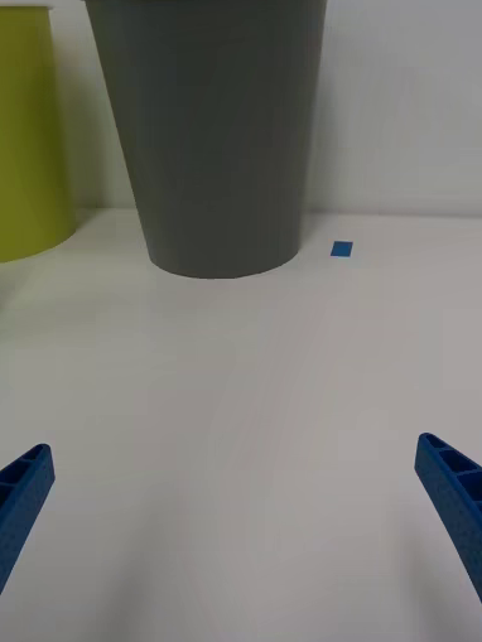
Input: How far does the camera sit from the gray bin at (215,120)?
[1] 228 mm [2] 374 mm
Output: 2
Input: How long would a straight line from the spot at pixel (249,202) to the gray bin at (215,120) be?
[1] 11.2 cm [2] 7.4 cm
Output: 2
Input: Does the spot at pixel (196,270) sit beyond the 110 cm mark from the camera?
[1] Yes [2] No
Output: 2
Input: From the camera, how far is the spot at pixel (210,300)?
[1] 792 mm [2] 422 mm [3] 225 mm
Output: 2
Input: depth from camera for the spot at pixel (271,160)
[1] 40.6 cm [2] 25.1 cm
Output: 1
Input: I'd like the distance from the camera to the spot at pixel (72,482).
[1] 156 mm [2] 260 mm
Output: 2
